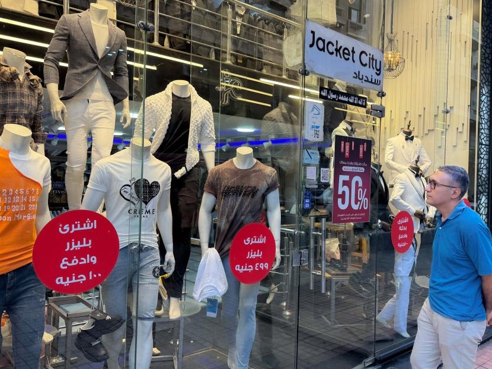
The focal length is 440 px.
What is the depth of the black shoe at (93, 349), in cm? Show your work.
Edge pixels: (78, 332), (103, 361)
Physical span across the line of sight ≈ 17.7 cm
Apparent span = sqrt((103 - 78)^2 + (361 - 332)^2) = 38 px
Distance from the camera = focal length * physical span / apparent span = 440 * 17.7 / 38 = 204.9 cm
